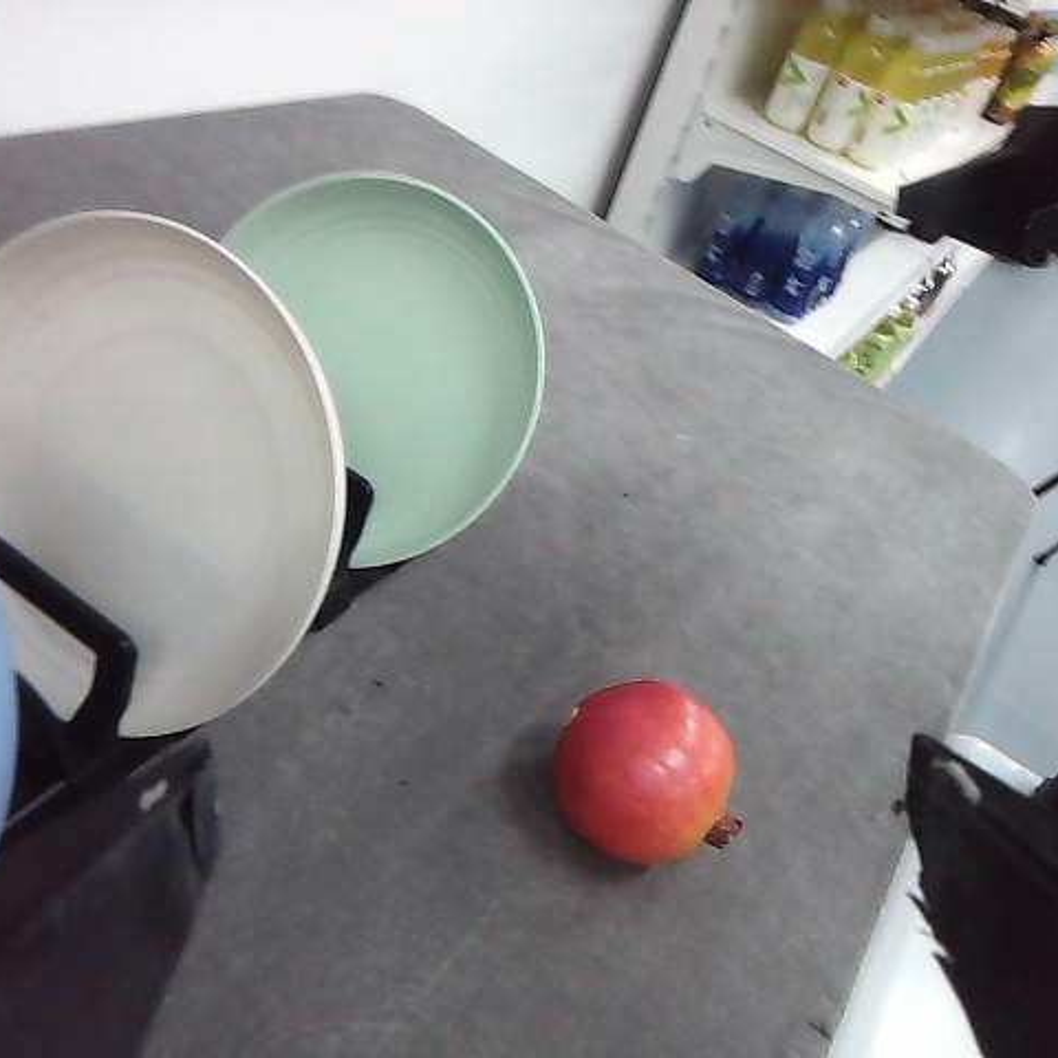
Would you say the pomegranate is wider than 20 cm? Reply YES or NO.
NO

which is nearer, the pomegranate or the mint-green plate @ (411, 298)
pomegranate

